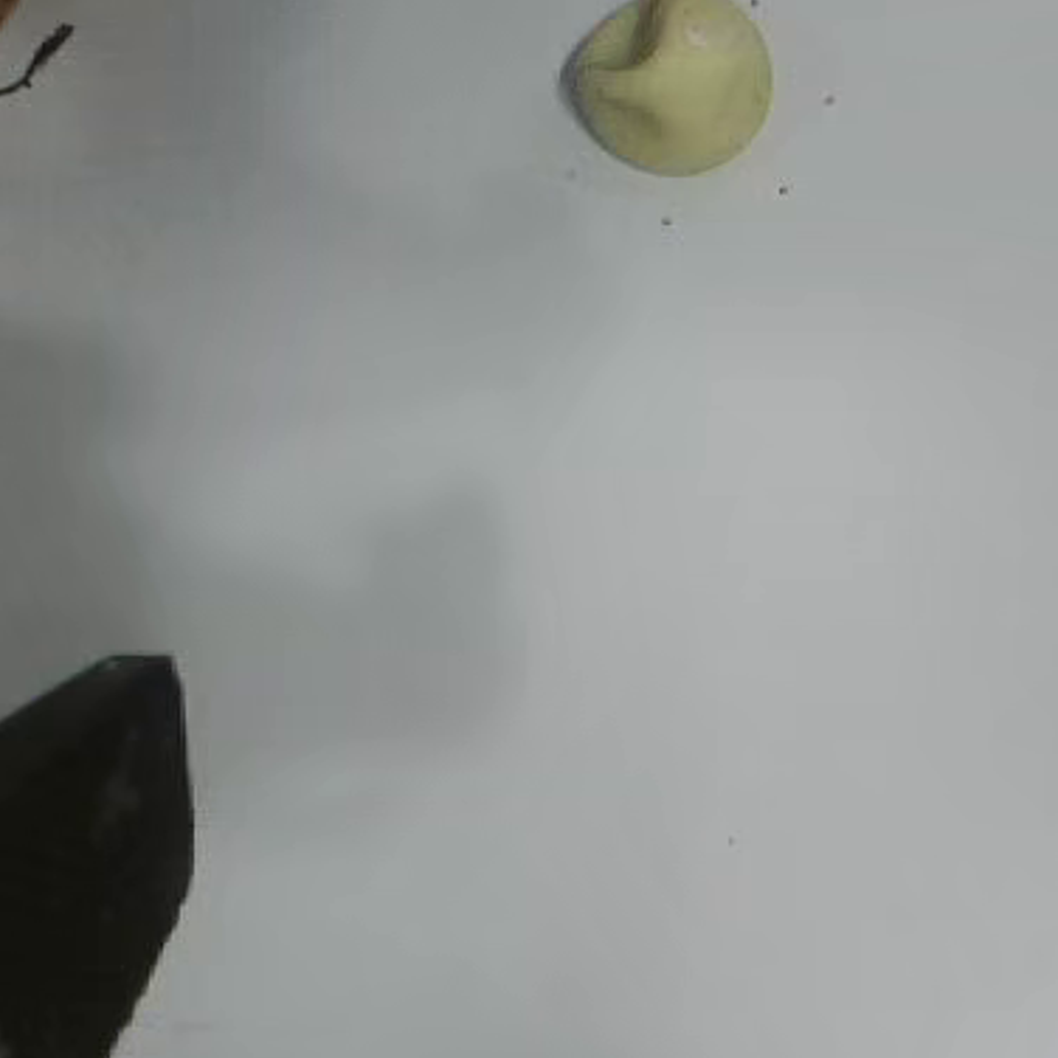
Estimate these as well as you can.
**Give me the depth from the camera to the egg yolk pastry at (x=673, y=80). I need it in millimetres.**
416 mm

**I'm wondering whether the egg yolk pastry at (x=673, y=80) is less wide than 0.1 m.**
yes

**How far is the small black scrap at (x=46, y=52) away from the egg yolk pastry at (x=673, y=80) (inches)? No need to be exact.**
8 in

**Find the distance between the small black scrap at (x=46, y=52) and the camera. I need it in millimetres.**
452 mm

